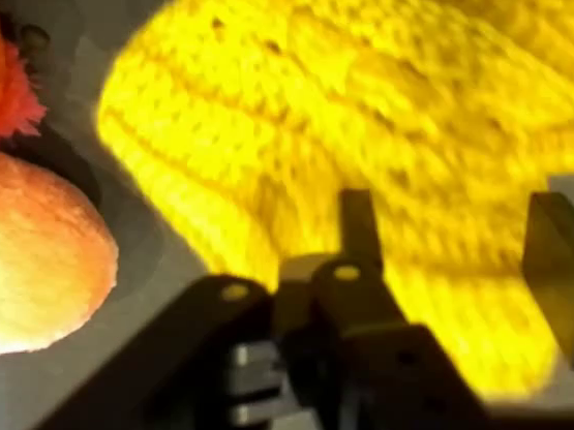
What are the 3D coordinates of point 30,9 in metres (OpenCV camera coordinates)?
(-0.104, -0.084, 0.309)

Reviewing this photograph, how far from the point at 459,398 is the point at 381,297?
0.033m

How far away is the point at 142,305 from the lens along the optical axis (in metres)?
0.393

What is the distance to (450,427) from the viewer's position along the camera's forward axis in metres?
0.085

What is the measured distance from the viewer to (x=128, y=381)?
0.330 feet

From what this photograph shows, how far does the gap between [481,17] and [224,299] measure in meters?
0.091

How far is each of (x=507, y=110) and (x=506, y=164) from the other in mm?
12

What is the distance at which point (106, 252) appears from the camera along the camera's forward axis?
32.0 centimetres

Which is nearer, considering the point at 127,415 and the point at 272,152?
the point at 127,415

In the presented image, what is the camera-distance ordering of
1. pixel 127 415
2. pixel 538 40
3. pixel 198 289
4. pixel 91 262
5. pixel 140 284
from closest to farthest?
pixel 127 415 < pixel 198 289 < pixel 538 40 < pixel 91 262 < pixel 140 284

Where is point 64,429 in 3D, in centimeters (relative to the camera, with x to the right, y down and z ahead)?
(-2.6, 2.5, 9.3)

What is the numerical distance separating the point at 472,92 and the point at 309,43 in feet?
0.128

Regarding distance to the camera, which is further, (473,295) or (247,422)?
(473,295)

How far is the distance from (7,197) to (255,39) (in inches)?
5.98

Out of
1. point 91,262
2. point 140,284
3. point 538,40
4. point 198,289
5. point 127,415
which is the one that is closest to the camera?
point 127,415

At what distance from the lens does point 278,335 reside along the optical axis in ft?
0.393

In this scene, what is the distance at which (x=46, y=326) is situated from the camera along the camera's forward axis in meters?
0.308

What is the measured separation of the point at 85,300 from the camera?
31.4 cm

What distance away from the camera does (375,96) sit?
167 millimetres

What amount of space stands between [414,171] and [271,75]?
0.042m

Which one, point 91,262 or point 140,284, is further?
point 140,284

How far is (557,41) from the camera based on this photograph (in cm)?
16.5

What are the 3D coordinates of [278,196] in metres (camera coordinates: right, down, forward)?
(-0.002, -0.004, 0.177)
